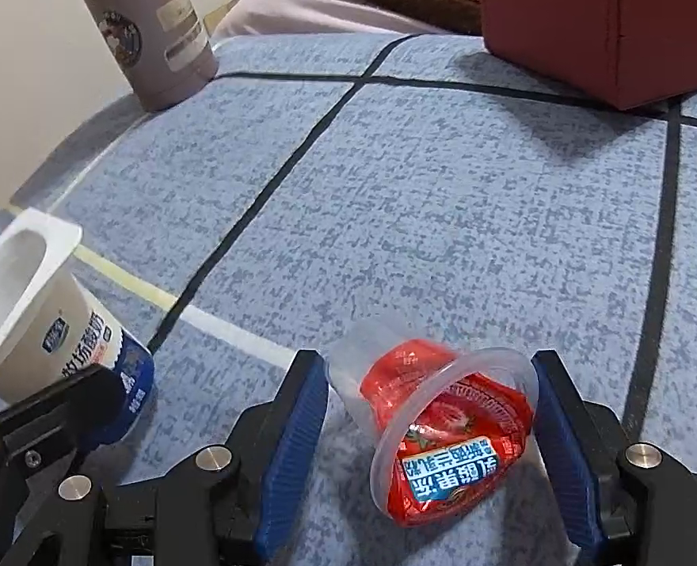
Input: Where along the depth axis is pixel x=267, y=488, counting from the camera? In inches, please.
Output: Pixel x=267, y=488 sits about 3.1 inches away.
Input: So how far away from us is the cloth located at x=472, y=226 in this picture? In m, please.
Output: About 0.165 meters.
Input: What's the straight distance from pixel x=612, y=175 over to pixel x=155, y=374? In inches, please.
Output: ~7.2 inches
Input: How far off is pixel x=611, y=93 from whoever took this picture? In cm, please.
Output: It's about 16.2 centimeters away.
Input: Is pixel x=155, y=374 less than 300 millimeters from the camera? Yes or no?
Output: Yes
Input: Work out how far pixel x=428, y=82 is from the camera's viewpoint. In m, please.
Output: 0.228 meters.
